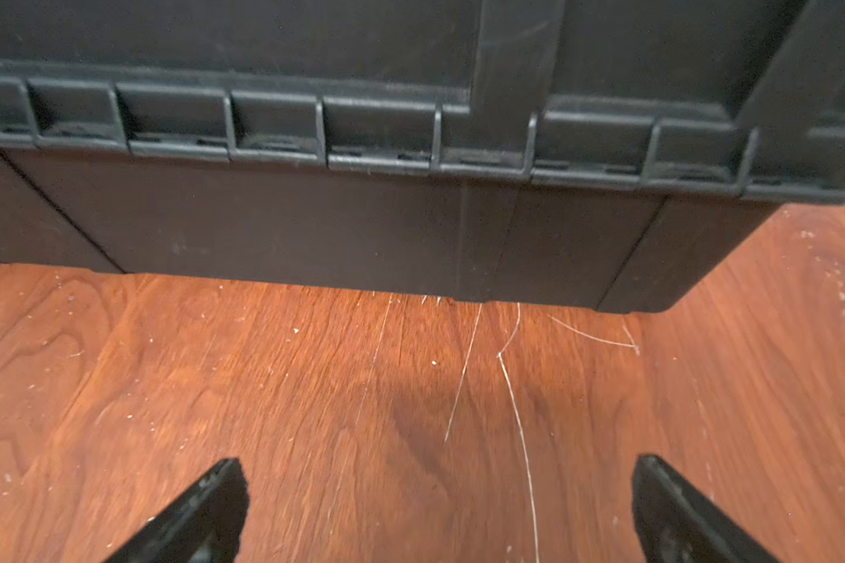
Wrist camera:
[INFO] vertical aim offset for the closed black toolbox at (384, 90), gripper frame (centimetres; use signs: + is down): -7.7
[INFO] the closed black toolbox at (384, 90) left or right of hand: left
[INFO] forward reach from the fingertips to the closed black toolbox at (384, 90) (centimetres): 4.6
